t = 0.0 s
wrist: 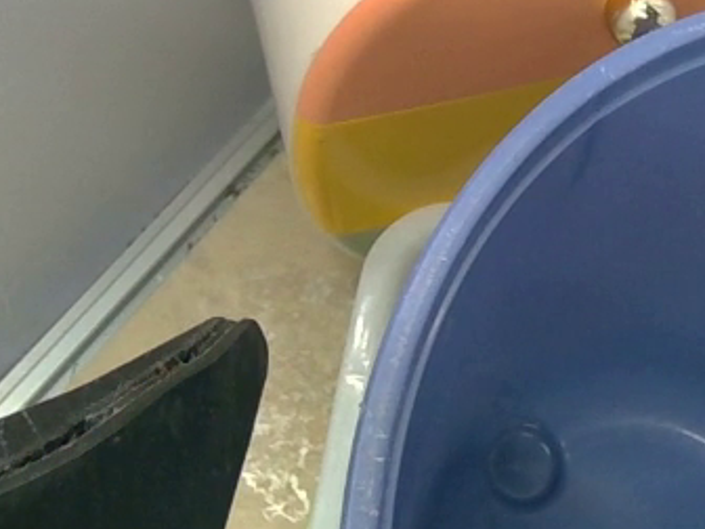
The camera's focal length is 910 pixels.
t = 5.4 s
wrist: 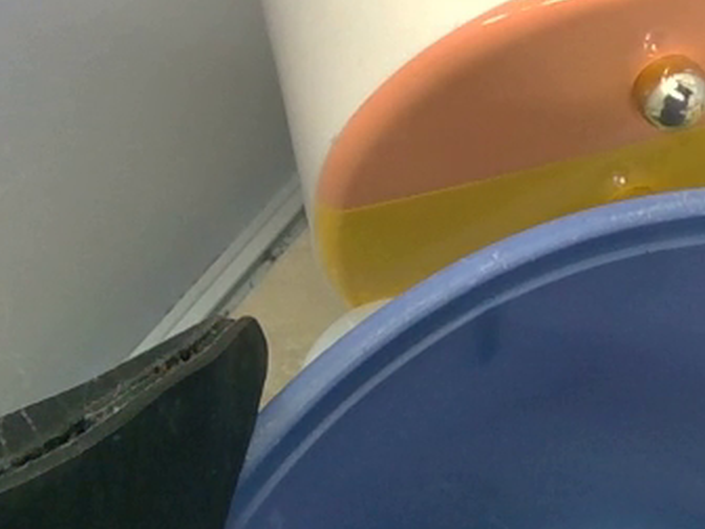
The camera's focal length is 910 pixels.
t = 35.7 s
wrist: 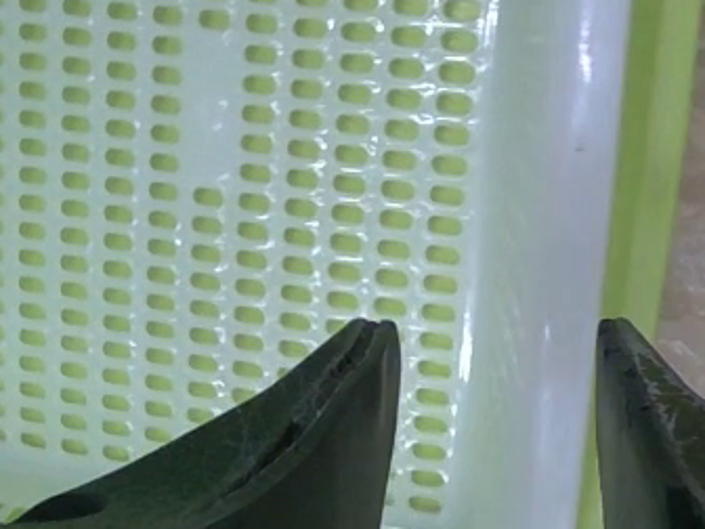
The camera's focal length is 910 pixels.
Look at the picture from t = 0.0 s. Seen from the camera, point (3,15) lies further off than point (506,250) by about 15.7 centimetres.
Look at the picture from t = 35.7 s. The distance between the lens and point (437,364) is 29.6 centimetres.
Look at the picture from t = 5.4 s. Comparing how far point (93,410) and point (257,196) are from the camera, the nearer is point (93,410).
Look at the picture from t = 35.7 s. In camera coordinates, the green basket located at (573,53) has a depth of 16.6 centimetres.
